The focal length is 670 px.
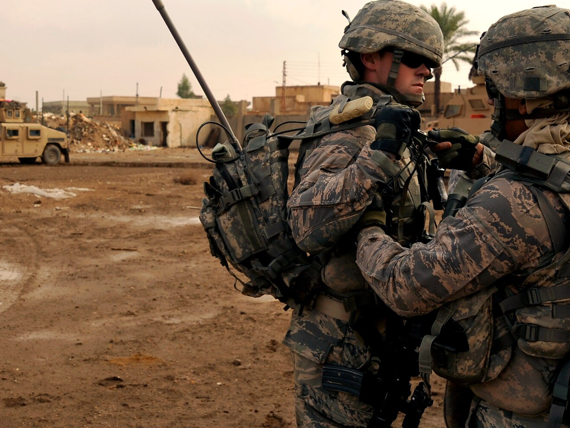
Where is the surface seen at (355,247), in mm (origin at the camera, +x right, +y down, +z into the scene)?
(284, 133, 2702)

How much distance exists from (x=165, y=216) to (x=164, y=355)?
7.27m

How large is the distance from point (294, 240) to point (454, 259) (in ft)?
2.70

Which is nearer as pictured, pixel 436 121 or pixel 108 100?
pixel 436 121

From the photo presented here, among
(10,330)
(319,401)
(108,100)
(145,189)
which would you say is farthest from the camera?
(108,100)

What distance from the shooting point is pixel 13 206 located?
13.9 metres

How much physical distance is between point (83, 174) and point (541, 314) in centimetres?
2061

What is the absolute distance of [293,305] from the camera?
2919mm

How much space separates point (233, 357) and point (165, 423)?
4.28 feet

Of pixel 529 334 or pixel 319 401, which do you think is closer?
pixel 529 334

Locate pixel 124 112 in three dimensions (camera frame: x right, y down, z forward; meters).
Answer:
(-11.27, -7.19, 48.55)

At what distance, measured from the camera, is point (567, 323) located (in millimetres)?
2054

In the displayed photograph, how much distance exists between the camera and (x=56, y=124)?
44438mm

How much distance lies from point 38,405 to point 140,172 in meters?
18.1

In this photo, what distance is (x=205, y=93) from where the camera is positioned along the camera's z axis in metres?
3.51

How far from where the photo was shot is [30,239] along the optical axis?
1090 cm

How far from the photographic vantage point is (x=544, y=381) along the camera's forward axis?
2106mm

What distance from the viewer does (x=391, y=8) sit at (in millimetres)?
2834

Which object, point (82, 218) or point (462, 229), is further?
point (82, 218)

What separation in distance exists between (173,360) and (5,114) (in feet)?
72.6

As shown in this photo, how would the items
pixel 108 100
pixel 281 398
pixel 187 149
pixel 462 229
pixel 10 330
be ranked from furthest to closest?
pixel 108 100 → pixel 187 149 → pixel 10 330 → pixel 281 398 → pixel 462 229

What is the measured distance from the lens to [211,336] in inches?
252

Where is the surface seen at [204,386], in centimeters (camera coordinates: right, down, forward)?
(-61, 131, 525)
